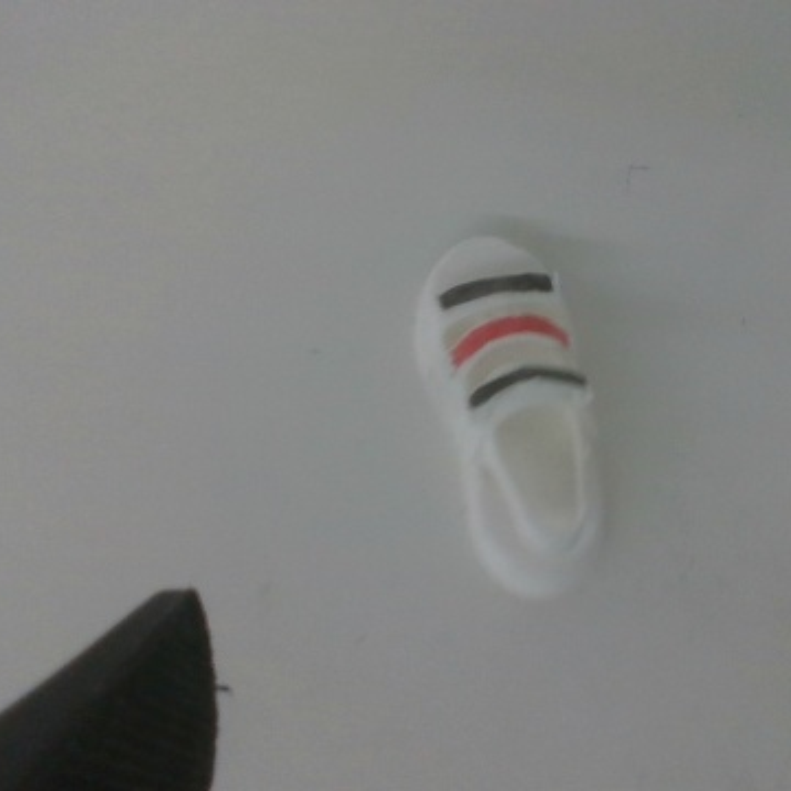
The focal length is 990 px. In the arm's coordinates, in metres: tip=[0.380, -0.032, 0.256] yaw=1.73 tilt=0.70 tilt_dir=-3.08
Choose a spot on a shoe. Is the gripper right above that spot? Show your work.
Shoe: pixel (515, 407)
Where the gripper would land: (466, 696)
Gap right in the image ≈ 0.017 m
Gap up in the image ≈ 0.087 m
Image right, in the arm's axes = (cos(yaw), sin(yaw)) = (cos(1.73), sin(1.73)) = (-0.159, 0.987)
Image up, in the arm's axes = (-sin(yaw), cos(yaw)) = (-0.987, -0.159)
Move = gap right × image right + gap up × image up = 0.017 × (-0.159, 0.987) + 0.087 × (-0.987, -0.159) = (-0.089, 0.003) m
Target = tip + move = (0.380, -0.032) + (-0.089, 0.003) = (0.291, -0.029) m
Distance to move = √((-0.089)² + 0.003²) = 0.089 m
Lined up (within 0.02 m)? 0.089 ≥ 0.02, so no
